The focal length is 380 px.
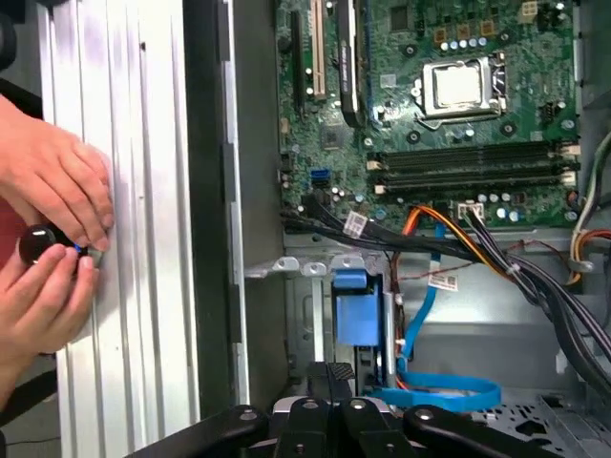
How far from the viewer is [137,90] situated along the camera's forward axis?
1.366 feet

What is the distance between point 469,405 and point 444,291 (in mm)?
163

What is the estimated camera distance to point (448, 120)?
0.319 m

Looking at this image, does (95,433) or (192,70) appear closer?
(192,70)

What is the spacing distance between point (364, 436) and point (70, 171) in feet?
1.371

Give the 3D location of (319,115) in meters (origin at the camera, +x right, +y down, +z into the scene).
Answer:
(0.014, -0.109, 0.347)

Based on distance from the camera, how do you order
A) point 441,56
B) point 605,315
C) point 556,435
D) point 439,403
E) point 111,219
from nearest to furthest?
point 439,403, point 605,315, point 556,435, point 441,56, point 111,219

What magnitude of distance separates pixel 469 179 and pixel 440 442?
9.81 inches

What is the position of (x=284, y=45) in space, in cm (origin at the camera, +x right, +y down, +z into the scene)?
(-1.8, -17.4, 34.7)

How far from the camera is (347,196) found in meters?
0.340

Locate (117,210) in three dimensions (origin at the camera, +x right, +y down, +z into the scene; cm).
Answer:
(-21.0, -2.7, 42.5)

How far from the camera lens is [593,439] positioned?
0.261 m

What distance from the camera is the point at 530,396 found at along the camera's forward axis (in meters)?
0.322

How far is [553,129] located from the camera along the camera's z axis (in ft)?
0.990

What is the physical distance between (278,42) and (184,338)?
31.4 cm

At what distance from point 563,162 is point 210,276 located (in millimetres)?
277

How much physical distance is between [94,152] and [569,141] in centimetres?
46.8

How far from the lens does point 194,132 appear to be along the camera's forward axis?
7.98 inches

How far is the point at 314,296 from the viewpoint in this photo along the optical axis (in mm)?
209

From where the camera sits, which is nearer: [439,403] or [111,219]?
[439,403]

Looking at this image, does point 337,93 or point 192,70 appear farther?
point 337,93

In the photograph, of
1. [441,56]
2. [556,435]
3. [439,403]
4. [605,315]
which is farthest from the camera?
[441,56]

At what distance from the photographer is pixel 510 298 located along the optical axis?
1.080 feet
